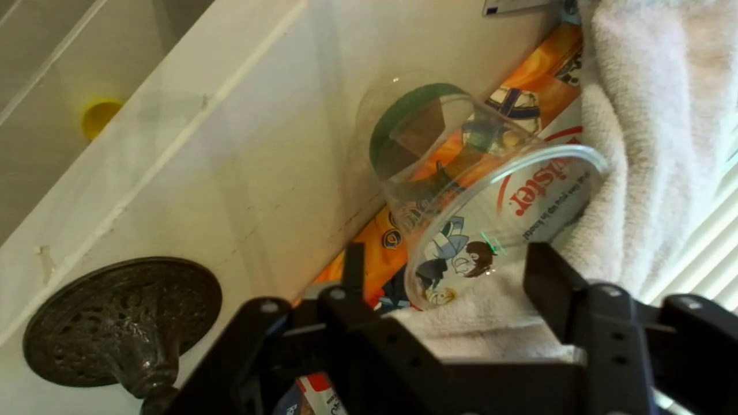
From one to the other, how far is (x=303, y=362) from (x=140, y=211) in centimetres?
12.4

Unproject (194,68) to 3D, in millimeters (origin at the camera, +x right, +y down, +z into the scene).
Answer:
(-85, -67, 201)

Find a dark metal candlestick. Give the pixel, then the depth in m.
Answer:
(121, 317), 0.208 m

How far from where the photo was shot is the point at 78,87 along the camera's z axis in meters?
0.484

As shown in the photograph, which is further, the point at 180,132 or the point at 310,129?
the point at 310,129

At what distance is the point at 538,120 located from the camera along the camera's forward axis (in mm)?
269

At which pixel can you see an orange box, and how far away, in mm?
[380,242], 284 mm

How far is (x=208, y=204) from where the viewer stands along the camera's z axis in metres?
0.212

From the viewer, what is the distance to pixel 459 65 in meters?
0.259

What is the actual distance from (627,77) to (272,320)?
0.195m

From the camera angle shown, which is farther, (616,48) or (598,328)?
(616,48)

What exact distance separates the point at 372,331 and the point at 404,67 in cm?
17.7

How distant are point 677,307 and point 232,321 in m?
0.117

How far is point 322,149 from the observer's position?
9.26 inches

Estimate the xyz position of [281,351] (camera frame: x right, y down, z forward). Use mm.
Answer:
(-23, 36, 108)

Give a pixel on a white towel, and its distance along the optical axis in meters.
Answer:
(622,127), 0.196 meters

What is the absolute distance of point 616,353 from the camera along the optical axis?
0.292 feet

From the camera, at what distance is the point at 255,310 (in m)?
0.112

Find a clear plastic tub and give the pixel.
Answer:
[490,173]

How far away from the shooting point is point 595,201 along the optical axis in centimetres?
18.7

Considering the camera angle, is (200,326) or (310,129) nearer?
(310,129)
